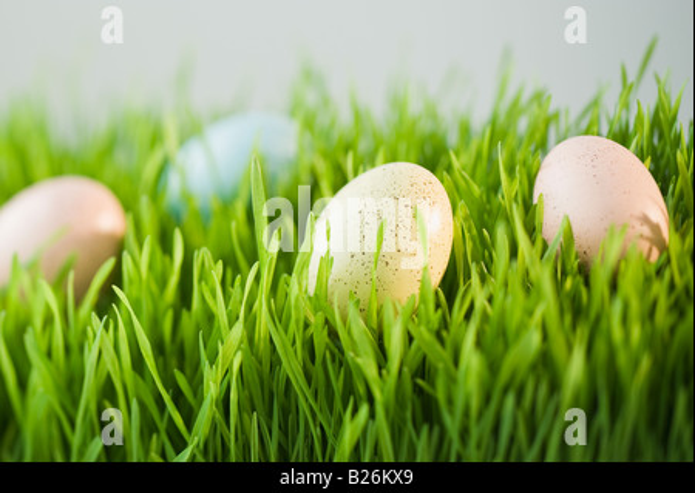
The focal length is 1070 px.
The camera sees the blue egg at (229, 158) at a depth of 42 cm.
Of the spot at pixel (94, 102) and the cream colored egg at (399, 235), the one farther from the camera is the spot at pixel (94, 102).
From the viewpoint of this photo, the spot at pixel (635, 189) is 33 cm away.
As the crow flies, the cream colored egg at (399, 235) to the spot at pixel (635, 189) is 7 cm.
